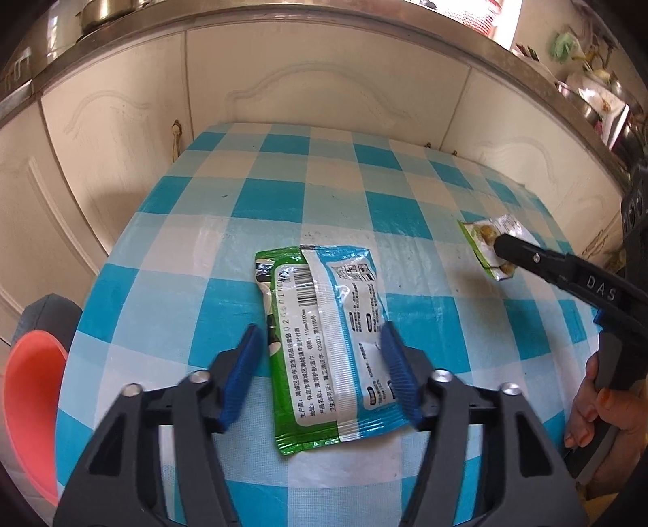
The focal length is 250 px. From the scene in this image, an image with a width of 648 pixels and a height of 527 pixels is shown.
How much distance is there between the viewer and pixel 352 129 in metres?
0.33

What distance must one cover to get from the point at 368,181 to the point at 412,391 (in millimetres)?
212

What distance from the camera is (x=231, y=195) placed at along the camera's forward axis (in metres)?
0.20

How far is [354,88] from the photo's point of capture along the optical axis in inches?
10.88

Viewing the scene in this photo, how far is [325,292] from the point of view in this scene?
12.8 centimetres

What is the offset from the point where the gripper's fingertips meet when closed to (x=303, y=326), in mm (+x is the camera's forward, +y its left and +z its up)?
(-14, 8, 5)

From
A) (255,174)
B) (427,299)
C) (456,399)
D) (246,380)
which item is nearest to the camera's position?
(456,399)

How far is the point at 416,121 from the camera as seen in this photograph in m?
0.31

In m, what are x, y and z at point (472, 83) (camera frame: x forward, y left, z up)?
(0.240, -0.224, 0.268)

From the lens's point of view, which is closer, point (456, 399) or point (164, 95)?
point (456, 399)

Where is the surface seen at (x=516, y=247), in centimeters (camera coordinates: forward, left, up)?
(13.1, -13.5, 1.2)

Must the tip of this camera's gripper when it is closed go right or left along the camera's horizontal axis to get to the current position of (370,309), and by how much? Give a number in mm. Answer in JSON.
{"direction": "right", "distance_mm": 27}

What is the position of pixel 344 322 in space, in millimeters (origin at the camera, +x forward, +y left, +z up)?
(119, -12, -28)

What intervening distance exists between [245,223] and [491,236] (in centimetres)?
18.5

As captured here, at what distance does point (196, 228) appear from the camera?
169 millimetres

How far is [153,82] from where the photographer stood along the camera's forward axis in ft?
0.77

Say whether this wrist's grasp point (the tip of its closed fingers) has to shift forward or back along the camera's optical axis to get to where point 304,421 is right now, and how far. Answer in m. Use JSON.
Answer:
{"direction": "back", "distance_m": 0.036}

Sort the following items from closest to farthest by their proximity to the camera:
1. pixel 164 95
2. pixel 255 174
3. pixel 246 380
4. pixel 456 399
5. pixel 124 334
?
pixel 456 399
pixel 246 380
pixel 124 334
pixel 255 174
pixel 164 95

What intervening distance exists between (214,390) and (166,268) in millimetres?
108

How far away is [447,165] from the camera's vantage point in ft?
1.02

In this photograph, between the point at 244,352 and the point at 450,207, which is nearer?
the point at 244,352

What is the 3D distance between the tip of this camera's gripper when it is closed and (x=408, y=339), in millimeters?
54

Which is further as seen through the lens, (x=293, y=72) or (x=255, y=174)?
(x=293, y=72)

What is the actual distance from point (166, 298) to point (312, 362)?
0.10m

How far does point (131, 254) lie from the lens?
5.71 inches

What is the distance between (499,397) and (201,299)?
0.15m

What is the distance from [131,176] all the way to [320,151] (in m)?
0.39
